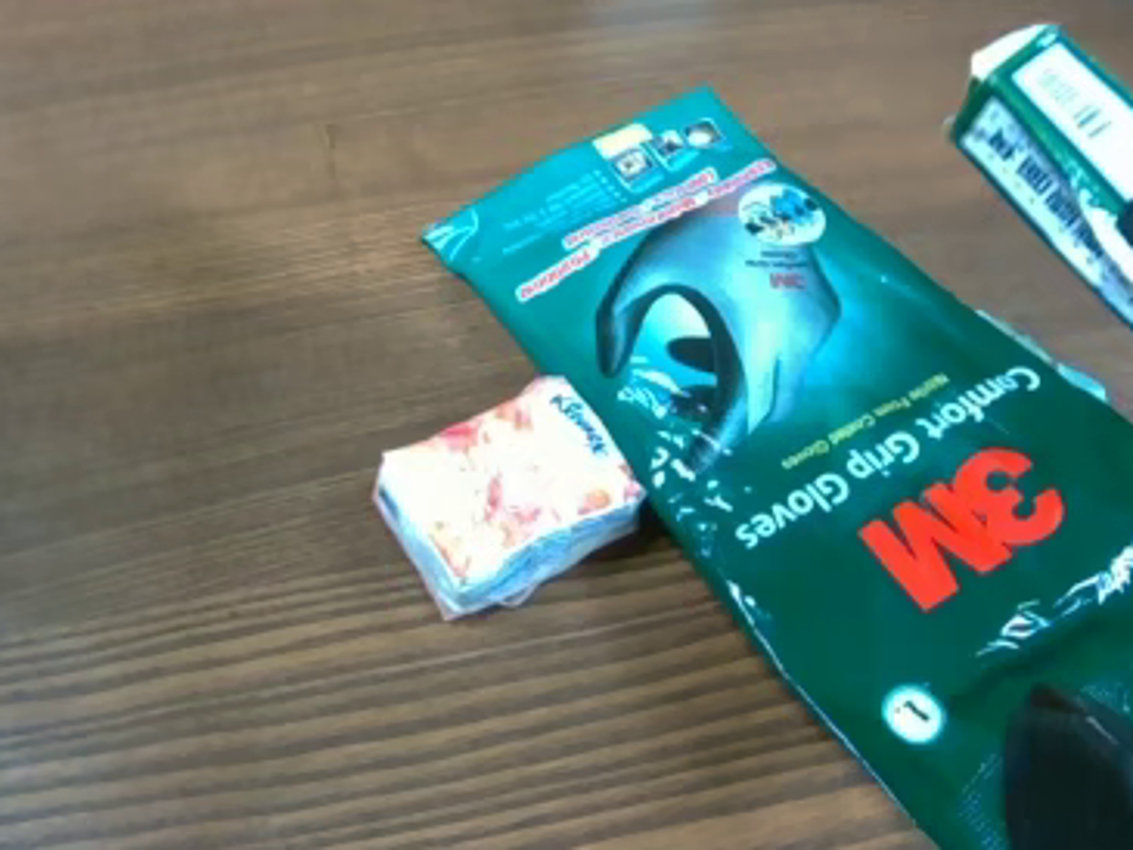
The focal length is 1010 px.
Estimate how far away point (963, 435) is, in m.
0.332
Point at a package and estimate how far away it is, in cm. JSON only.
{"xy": [507, 494], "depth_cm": 30.6}
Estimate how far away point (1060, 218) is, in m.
0.257
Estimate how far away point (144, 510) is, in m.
0.328
